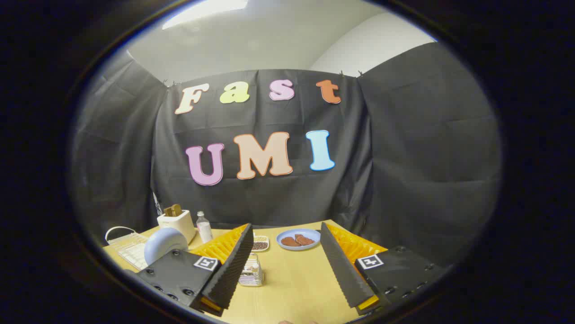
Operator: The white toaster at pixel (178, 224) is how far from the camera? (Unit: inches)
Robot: Around 17 in.
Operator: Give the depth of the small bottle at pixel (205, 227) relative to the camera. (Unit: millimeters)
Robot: Around 492 mm.
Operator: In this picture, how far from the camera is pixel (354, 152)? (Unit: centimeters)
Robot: Around 94 cm.
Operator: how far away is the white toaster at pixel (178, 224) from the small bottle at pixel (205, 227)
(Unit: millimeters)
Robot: Around 130 mm.
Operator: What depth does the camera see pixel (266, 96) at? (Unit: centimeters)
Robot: Around 96 cm.
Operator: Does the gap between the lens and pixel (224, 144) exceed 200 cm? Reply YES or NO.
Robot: NO.
